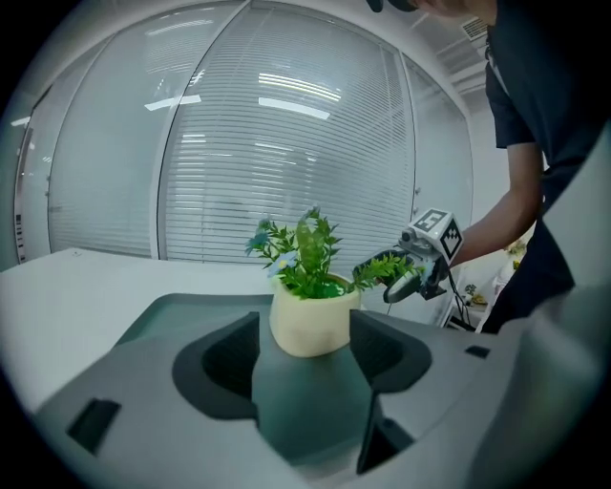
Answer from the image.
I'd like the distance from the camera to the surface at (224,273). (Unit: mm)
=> 370 mm
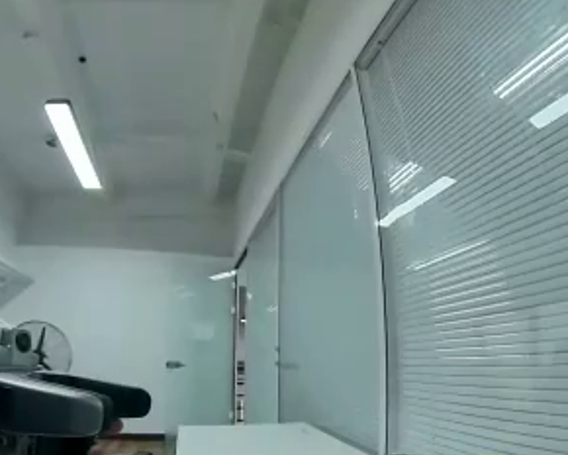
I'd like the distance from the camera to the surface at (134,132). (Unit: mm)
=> 3097 mm
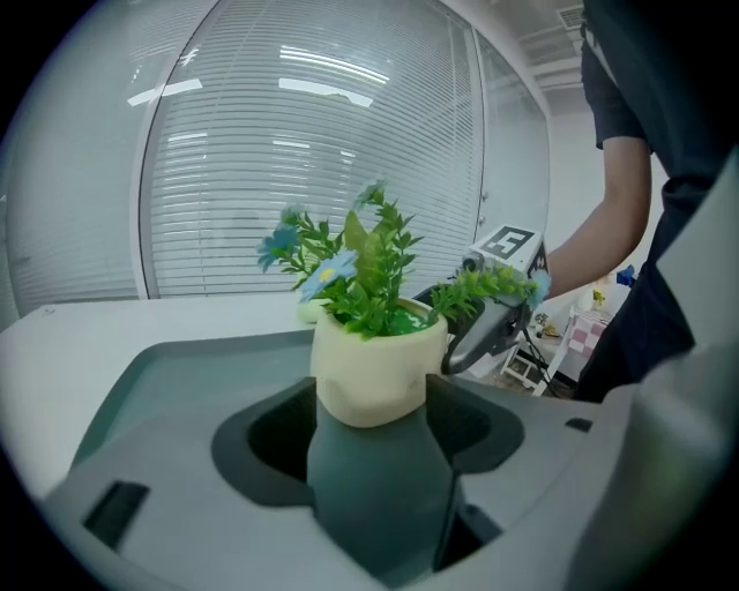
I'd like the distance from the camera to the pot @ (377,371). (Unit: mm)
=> 100 mm
